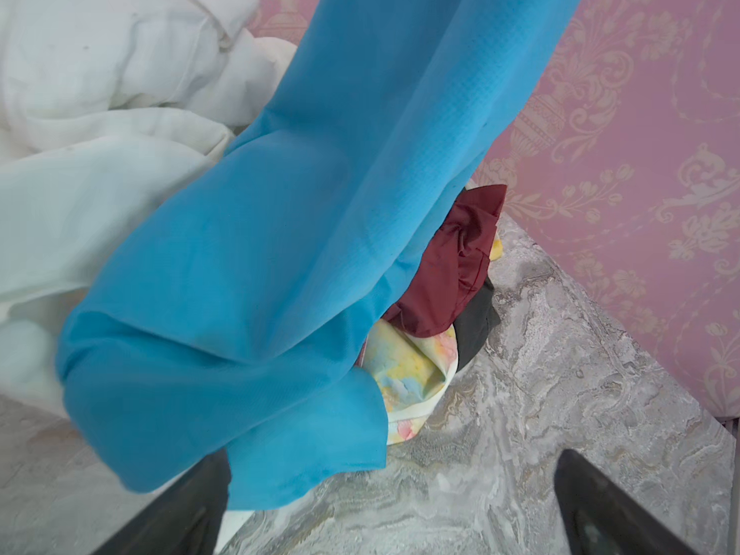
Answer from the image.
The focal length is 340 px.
Operator: Would a straight-line move of 20 inches from the gripper's fingertips be enough to reach the maroon cloth at pixel (x=450, y=275)? Yes or no?
Robot: yes
Operator: Horizontally in the image, is the blue cloth at pixel (x=216, y=330) on the left or the right of the maroon cloth at pixel (x=450, y=275)?
Robot: left
Operator: The white garment at pixel (x=26, y=69) left or right of gripper?
Robot: left
Operator: The white garment at pixel (x=26, y=69) is fixed in place. Closer to the camera or farther from it: which way does the maroon cloth at pixel (x=450, y=275) have to go to reach it?
Robot: closer
Operator: If the robot picked up the blue cloth at pixel (x=216, y=330) and carried it over to the white garment at pixel (x=26, y=69), would it move up or down in the image?
Robot: up
Operator: Suppose the maroon cloth at pixel (x=450, y=275) doesn't move. Would the blue cloth at pixel (x=216, y=330) have to travel farther from the camera or closer to the camera to reach it?
Robot: farther
